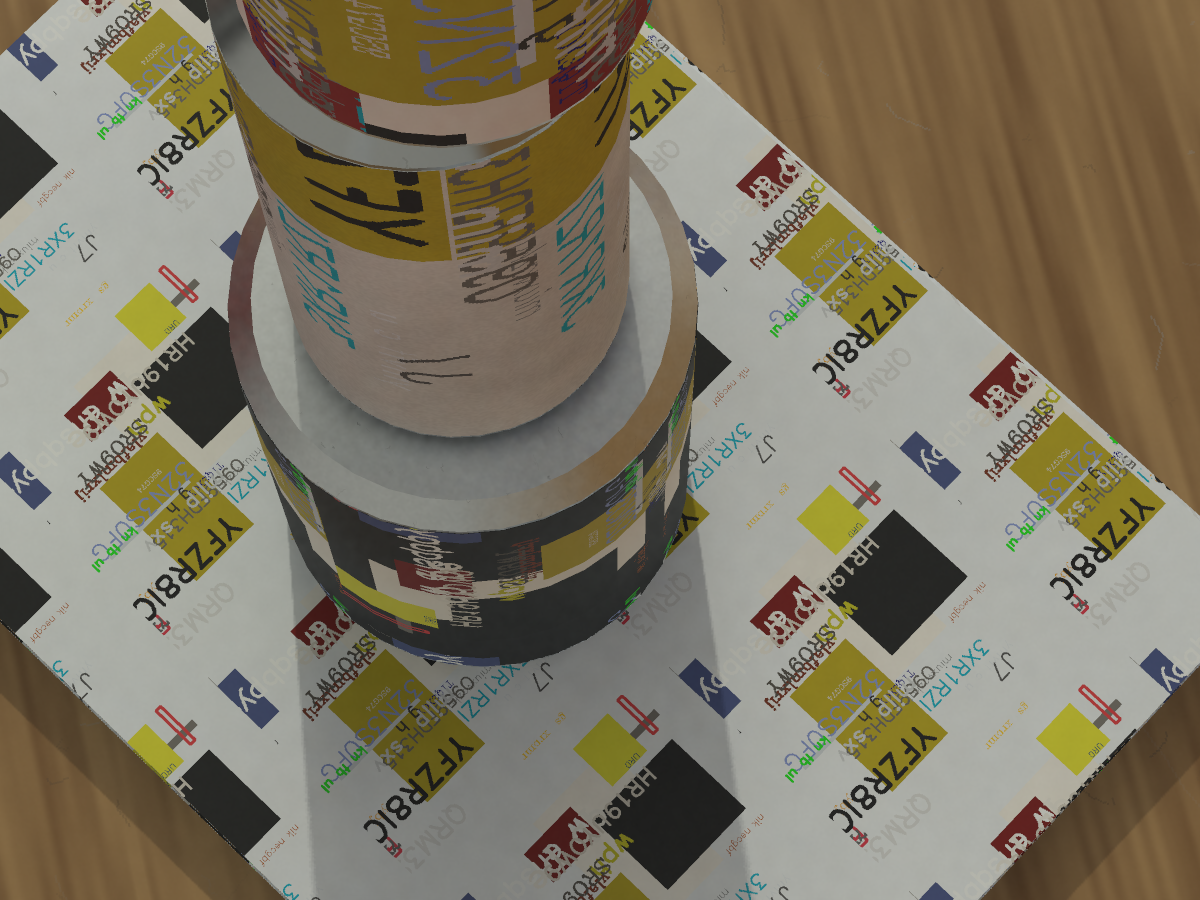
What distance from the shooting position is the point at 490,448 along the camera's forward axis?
0.605 meters

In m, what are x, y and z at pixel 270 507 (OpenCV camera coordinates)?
(-0.060, 0.011, 0.716)

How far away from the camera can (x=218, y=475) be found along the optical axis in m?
0.718

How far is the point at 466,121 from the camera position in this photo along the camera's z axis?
1.518ft

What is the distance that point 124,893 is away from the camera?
0.707 metres

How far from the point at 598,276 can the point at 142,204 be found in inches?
7.56

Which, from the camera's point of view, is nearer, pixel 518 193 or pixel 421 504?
pixel 518 193

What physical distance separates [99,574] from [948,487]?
15.6cm

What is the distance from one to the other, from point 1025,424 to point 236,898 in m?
0.168

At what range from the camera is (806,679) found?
2.320ft

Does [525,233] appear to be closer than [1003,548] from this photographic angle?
Yes

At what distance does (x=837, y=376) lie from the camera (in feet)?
2.368

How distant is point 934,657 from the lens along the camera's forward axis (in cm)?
70.8

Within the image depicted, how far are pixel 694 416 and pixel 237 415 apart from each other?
0.084m

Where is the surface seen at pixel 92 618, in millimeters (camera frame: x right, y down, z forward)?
(-92, 31, 711)

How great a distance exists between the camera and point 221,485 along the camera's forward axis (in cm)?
71.7

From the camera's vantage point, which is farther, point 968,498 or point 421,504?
point 968,498

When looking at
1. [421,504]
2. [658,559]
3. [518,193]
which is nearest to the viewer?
[518,193]

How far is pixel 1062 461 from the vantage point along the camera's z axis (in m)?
0.717

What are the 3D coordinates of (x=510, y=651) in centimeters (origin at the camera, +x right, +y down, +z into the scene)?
(-1.6, 3.6, 69.2)

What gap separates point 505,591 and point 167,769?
0.091 meters

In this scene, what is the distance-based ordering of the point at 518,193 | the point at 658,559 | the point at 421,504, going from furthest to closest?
the point at 658,559
the point at 421,504
the point at 518,193

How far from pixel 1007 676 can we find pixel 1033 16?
132mm
